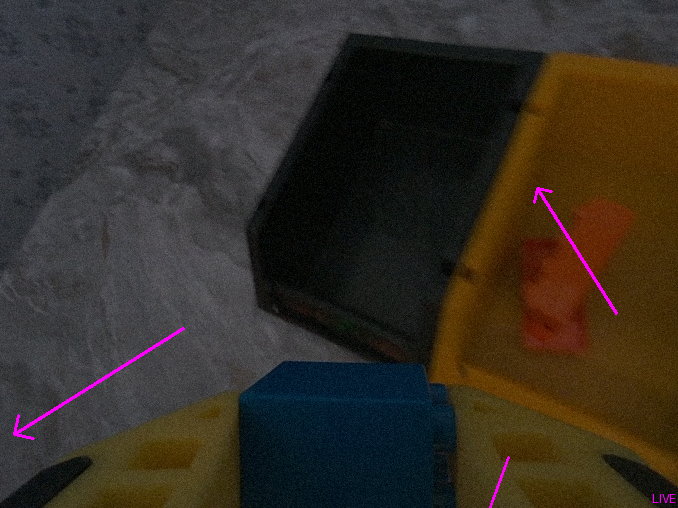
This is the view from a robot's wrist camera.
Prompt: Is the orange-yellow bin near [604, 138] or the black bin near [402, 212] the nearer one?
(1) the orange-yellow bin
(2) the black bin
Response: 1

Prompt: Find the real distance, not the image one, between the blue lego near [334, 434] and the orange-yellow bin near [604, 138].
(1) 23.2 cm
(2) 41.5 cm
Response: 1

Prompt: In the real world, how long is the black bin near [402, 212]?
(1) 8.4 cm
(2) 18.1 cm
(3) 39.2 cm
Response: 2

